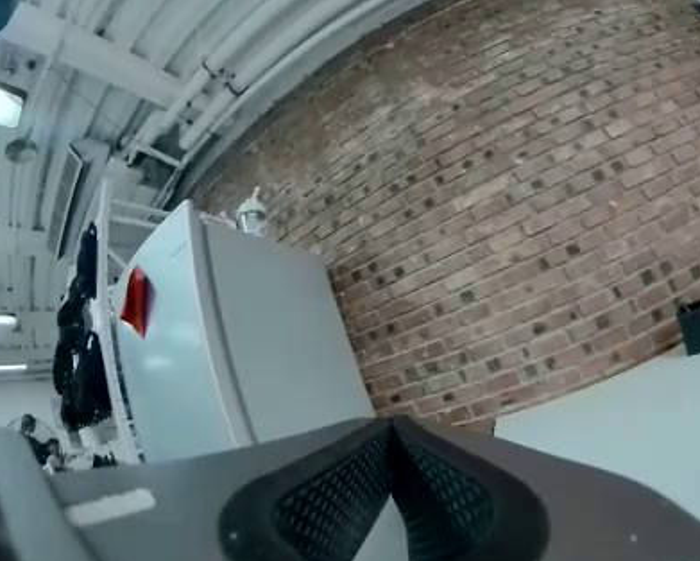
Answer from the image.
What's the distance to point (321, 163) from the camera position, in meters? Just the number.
1.209
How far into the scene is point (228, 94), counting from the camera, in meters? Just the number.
1.260
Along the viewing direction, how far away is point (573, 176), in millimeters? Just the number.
662
